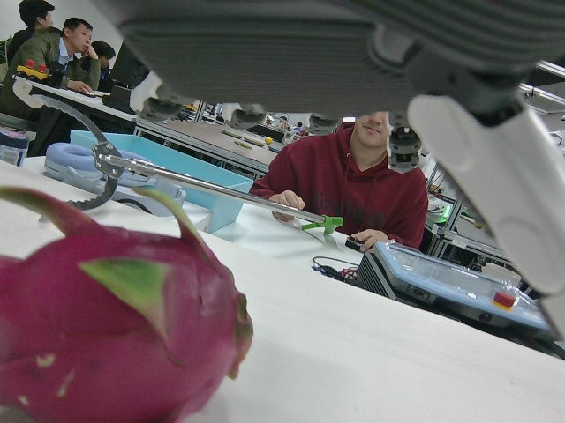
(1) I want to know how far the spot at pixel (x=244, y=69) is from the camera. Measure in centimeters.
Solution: Roughly 9.0 cm from the viewpoint.
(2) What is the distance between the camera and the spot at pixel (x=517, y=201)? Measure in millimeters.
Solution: 77 mm or so.
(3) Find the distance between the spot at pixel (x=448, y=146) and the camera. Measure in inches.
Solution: Depth: 3.2 in.
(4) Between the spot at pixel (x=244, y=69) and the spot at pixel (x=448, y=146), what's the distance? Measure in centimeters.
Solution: It comes to 4.6 cm.
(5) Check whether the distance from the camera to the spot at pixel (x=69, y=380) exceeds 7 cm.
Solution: Yes
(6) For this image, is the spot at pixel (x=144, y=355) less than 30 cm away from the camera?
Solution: Yes
